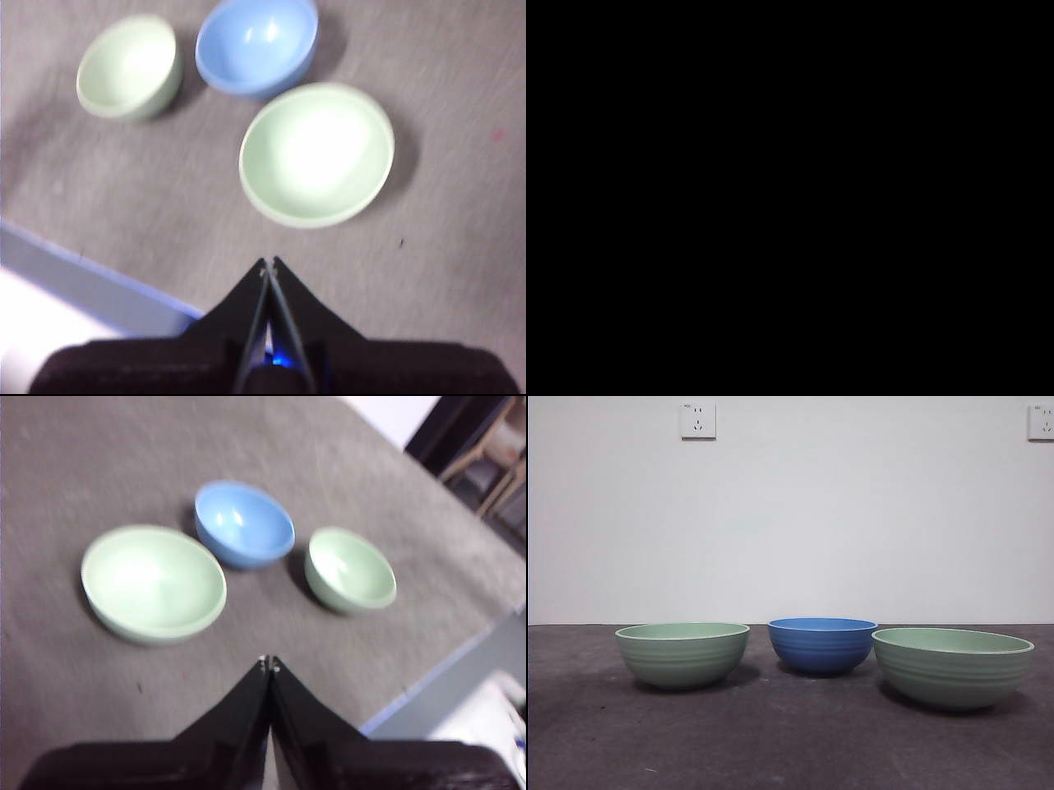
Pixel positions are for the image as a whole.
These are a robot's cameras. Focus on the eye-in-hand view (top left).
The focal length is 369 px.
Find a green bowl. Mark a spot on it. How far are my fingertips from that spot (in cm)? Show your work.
Where the fingertips would meet: pixel (269, 267), depth: about 13.4 cm
Green bowl: pixel (316, 152), depth: about 38.3 cm
Forward = object depth - fingertip depth = 38.3 - 13.4 = 24.9 cm
Right of the fingertips: about 4.9 cm
Down from the fingertips: about -7.0 cm
Total distance = sqrt(forward^2 + right^2 + down^2) = sqrt(24.9^2 + 4.9^2 + (-7.0)^2) = 26.3 cm
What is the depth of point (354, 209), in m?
0.30
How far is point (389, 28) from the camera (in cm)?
41.0
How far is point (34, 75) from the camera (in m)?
0.56
